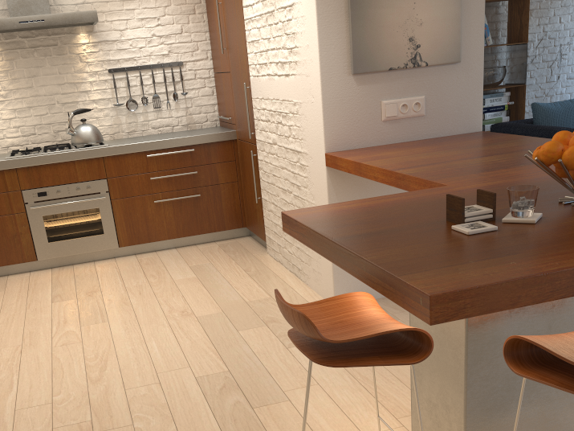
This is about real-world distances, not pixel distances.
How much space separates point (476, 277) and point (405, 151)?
224 cm

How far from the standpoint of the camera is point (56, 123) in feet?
20.4

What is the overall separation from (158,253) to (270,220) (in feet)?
3.79

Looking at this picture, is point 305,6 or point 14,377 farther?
point 305,6

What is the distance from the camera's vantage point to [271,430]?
9.28 ft

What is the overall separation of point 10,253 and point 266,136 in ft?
7.61

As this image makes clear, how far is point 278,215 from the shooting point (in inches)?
205

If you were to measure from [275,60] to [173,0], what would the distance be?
2.03 m

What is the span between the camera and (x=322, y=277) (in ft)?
14.5

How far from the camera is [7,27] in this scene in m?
5.58

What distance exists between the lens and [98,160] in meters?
5.80

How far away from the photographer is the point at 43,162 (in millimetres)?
5649

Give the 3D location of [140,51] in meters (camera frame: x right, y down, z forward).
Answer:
(-1.26, -1.37, 6.35)

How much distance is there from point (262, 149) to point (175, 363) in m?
2.16

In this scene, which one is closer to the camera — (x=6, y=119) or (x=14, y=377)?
(x=14, y=377)

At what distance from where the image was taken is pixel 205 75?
21.5 ft

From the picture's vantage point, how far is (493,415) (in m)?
2.18

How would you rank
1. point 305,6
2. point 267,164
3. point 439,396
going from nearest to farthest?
point 439,396 → point 305,6 → point 267,164

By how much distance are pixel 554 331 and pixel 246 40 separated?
3705 mm

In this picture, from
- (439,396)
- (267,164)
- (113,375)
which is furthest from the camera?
(267,164)

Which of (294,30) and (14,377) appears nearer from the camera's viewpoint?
(14,377)

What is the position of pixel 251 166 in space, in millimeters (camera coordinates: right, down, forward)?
(-283, -373, 5751)

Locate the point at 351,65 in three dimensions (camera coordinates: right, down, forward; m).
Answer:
(0.35, -0.79, 4.06)
